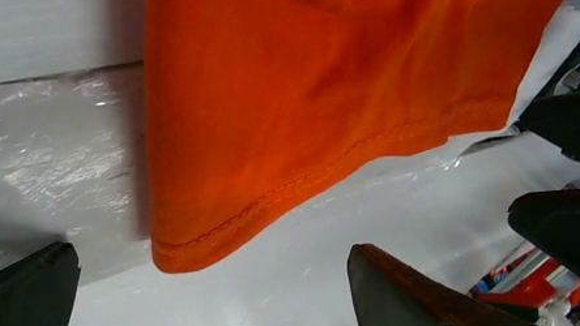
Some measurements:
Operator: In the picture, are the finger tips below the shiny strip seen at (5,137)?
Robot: yep
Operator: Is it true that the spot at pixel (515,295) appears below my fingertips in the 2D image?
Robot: yep
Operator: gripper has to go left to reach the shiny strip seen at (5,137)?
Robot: yep
